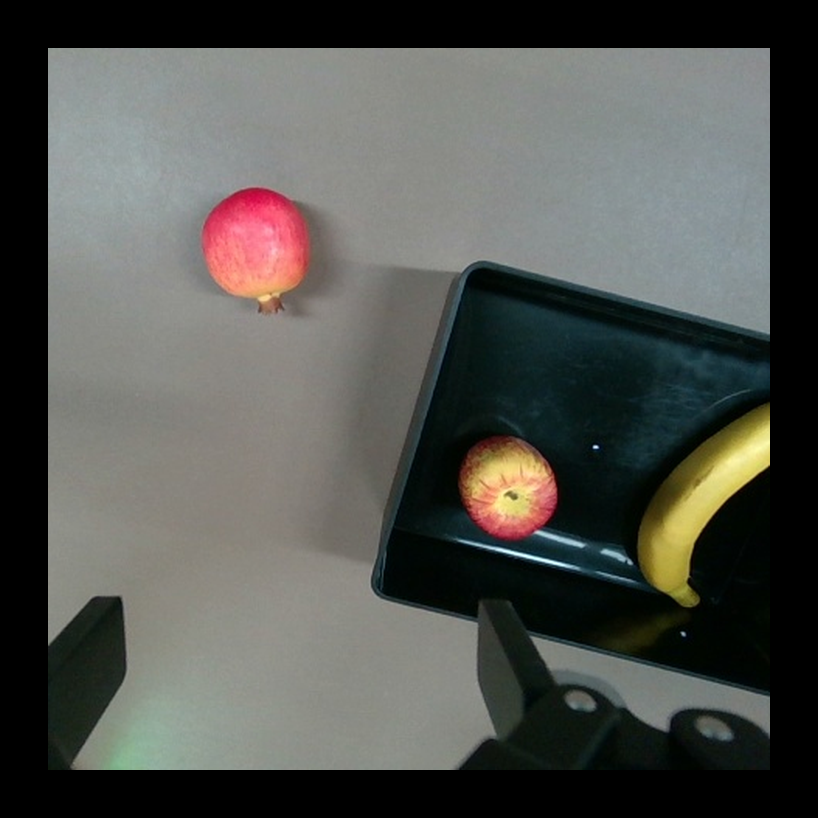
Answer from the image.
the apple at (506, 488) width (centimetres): 7.7
